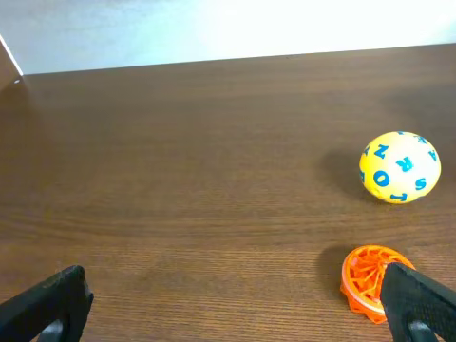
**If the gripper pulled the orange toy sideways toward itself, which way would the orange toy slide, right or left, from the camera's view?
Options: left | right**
left

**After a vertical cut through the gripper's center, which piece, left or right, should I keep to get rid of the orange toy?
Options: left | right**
left

